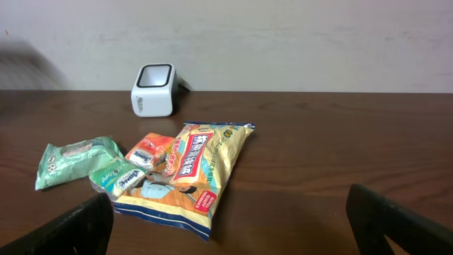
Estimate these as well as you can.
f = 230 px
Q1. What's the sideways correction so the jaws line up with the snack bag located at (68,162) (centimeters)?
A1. 23 to the left

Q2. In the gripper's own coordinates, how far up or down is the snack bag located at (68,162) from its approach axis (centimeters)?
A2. 12 down

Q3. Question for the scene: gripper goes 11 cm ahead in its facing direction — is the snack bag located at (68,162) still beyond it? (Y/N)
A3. Y.

